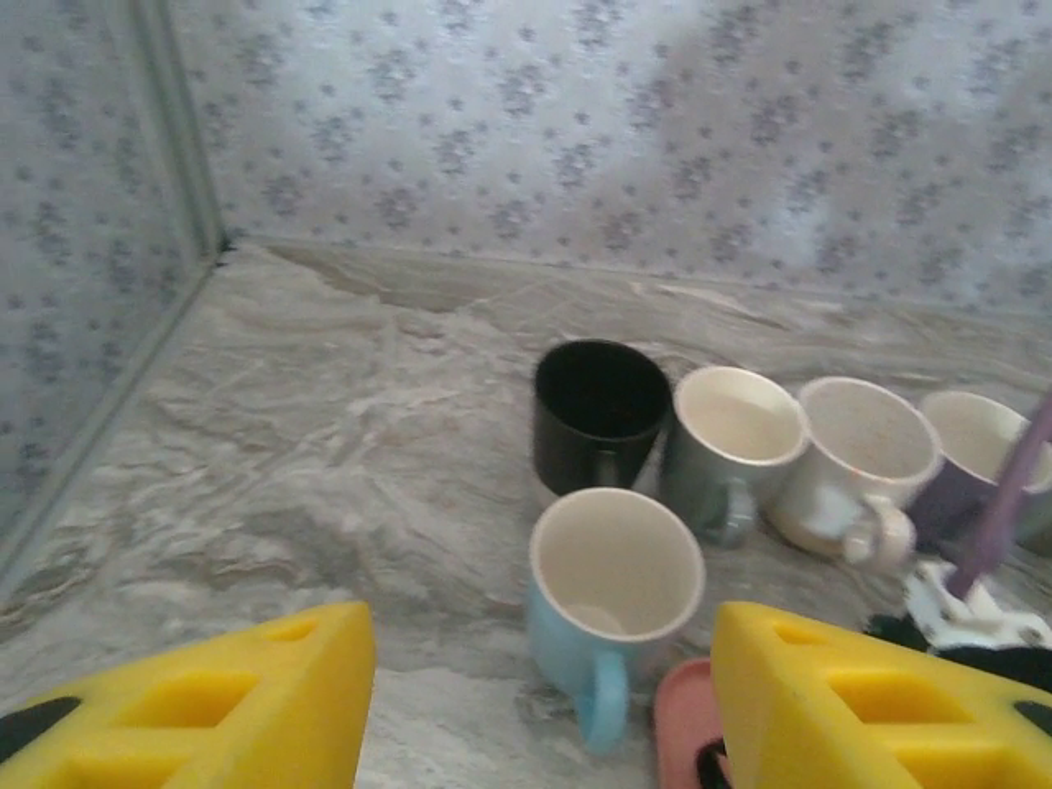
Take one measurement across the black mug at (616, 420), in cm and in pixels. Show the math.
Real span ~ 8.0 cm
Edge pixels: (535, 420), (664, 420)
Span in the image = 664 - 535 = 129 px
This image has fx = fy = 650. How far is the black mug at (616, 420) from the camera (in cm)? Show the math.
Depth = focal length * real span / span in the image = 650 * 8.0 / 129 = 40.3 cm
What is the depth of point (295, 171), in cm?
63.5
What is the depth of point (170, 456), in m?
0.449
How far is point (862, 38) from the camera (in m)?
0.539
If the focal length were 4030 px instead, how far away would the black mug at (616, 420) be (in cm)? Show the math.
Depth = focal length * real span / span in the image = 4030 * 8.0 / 129 = 249.9 cm
